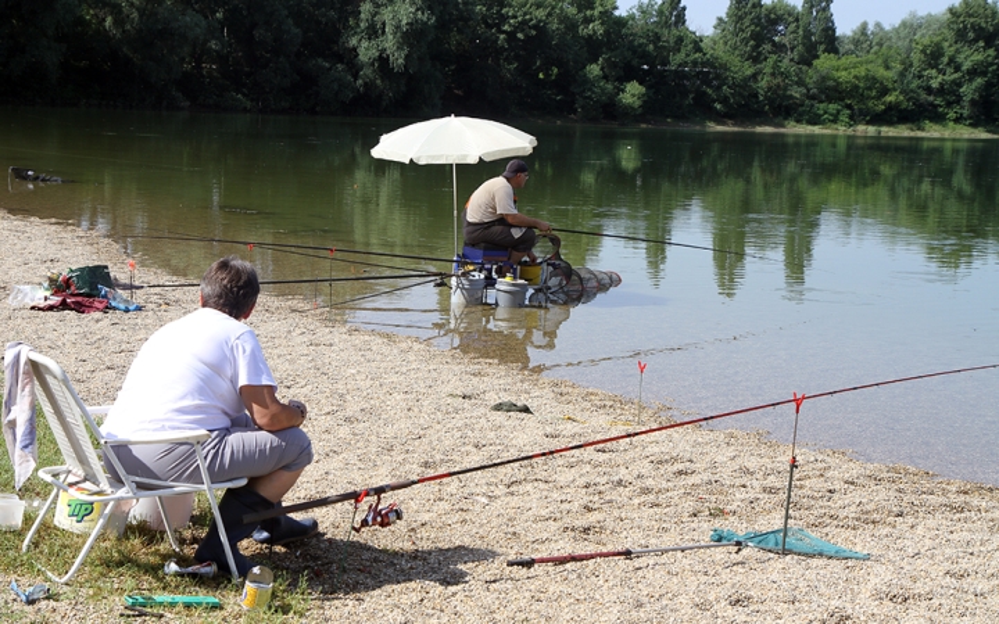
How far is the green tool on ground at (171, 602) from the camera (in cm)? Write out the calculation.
Edges: (124, 600), (220, 602)
Actual size ≈ 33.2 cm
Size in the image = sqrt((220 - 124)^2 + (602 - 600)^2) = 96 px
Focal length ≈ 1070 px
Distance from the camera = focal length * actual size / size in the image = 1070 * 33.2 / 96 = 370.0 cm
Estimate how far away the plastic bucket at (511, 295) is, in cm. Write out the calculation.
Edges: (495, 287), (529, 287)
Actual size ≈ 36.4 cm
Size in the image = 529 - 495 = 34 px
Distance from the camera = focal length * actual size / size in the image = 1070 * 36.4 / 34 = 1145.5 cm
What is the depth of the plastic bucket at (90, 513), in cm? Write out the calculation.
Edges: (55, 510), (127, 520)
Actual size ≈ 27.8 cm
Size in the image = sqrt((127 - 55)^2 + (520 - 510)^2) = 73 px
Distance from the camera = focal length * actual size / size in the image = 1070 * 27.8 / 73 = 407.5 cm
